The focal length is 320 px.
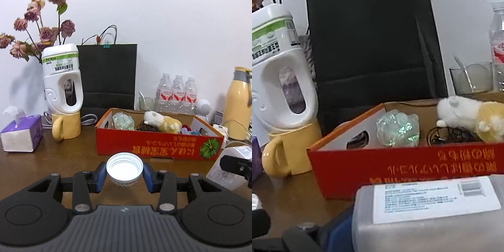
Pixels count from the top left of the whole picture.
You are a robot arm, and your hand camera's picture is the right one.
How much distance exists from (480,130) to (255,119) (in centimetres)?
77.3

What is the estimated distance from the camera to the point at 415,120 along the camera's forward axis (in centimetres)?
52.3

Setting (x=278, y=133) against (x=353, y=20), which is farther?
(x=353, y=20)

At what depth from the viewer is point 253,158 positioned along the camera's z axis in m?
0.568

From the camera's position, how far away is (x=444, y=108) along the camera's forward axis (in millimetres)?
476

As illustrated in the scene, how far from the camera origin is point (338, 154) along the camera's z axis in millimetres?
376

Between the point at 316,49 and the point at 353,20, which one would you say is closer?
the point at 353,20

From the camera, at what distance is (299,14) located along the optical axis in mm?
784

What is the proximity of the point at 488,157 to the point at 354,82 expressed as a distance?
0.403 m

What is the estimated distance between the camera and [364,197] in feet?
0.425

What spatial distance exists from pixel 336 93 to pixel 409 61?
0.589 ft

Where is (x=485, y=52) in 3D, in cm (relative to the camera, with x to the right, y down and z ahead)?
(21.8, -15.3, 62.6)

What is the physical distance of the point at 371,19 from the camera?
0.597 metres

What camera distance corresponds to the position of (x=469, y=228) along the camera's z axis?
0.357 ft

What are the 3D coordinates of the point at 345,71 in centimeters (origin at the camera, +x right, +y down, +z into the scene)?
(-6.8, -11.1, 65.3)

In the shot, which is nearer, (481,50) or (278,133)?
(278,133)

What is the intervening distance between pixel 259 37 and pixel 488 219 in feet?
1.606
